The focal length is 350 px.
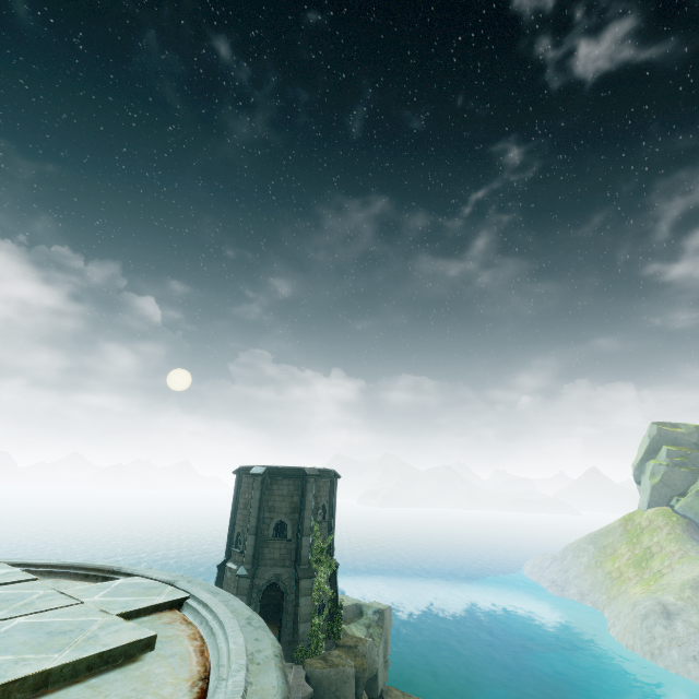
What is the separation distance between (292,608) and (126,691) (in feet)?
73.5

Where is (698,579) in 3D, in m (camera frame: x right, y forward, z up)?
(35.94, 36.00, -23.68)

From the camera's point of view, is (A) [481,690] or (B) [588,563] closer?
(A) [481,690]

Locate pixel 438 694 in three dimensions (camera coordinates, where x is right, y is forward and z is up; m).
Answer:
(10.28, 40.34, -39.78)

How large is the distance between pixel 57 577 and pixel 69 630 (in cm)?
205

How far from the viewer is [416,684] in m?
42.2

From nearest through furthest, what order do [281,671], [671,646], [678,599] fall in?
1. [281,671]
2. [671,646]
3. [678,599]

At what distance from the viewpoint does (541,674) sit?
1480 inches

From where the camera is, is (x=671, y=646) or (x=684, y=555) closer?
(x=671, y=646)

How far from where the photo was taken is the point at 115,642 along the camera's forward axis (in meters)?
1.95

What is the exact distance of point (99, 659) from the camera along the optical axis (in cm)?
183

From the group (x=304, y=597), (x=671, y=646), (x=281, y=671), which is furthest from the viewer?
(x=671, y=646)

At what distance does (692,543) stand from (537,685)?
28.3m

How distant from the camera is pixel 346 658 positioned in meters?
19.0

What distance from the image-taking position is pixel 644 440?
201 feet

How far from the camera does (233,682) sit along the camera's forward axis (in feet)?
5.30

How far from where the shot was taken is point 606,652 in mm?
36312

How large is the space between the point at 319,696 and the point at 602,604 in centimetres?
4750

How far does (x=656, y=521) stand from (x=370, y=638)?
166ft

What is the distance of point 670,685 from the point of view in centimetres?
2938

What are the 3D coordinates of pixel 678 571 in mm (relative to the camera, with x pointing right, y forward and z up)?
(38482, 40844, -25974)

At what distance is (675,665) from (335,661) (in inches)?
1306

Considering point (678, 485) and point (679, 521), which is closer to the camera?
point (679, 521)
